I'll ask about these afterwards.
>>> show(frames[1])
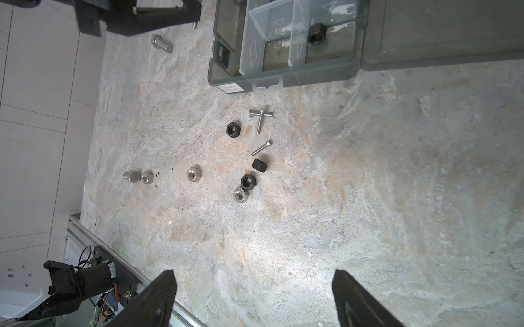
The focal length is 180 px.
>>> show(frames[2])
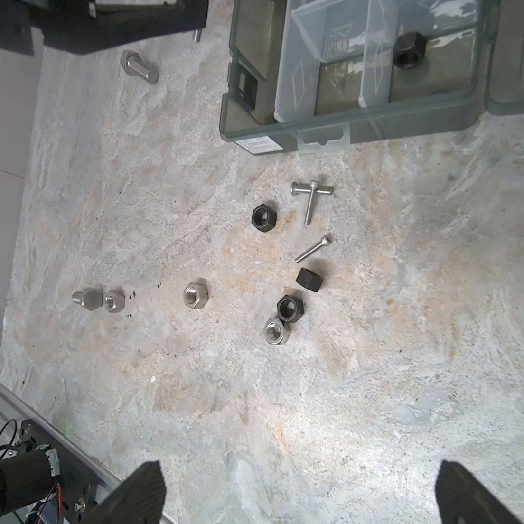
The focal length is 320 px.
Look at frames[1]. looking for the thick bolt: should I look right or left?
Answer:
Left.
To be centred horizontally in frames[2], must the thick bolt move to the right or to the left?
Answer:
Right.
